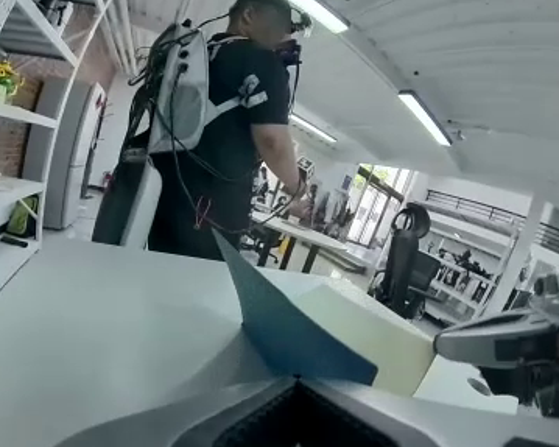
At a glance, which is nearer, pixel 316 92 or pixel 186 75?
pixel 186 75

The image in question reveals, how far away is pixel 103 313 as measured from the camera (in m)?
0.233

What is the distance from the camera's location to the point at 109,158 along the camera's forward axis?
4.273 metres

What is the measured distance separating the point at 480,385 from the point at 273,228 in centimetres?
162.9

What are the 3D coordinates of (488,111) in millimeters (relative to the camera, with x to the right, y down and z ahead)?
(2420, -1445, 2136)

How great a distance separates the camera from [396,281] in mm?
995

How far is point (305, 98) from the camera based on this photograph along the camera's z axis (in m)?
4.007

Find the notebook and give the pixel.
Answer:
(288, 327)

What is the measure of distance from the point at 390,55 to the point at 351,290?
109.14 inches

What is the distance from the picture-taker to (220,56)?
650 mm

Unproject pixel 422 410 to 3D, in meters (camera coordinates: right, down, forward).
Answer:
(0.050, 0.063, 0.057)

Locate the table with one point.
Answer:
(56, 321)

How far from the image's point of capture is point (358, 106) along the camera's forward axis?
11.663 feet

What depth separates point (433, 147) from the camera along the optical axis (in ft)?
11.843

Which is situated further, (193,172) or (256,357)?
(193,172)

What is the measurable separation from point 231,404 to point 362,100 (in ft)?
13.143

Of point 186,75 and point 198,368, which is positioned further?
point 186,75

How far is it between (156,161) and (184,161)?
0.305 feet

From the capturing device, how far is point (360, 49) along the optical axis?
6.900ft
